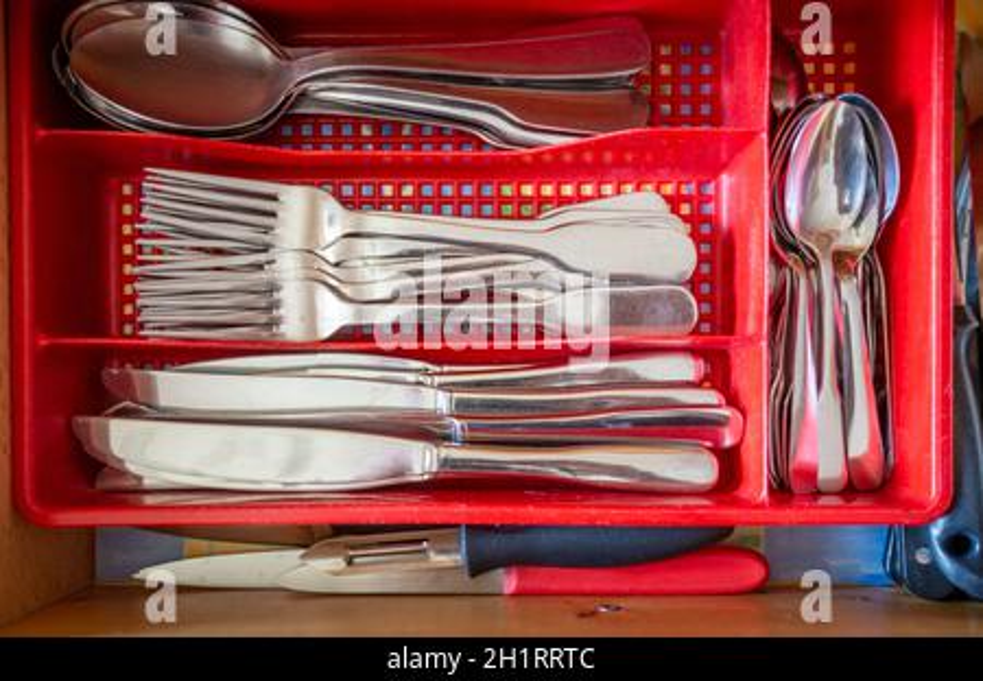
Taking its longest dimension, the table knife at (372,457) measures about 0.223m.
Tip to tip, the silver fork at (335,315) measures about 0.198m.
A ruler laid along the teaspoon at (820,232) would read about 0.137m.
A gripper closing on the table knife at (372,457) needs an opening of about 0.019m.
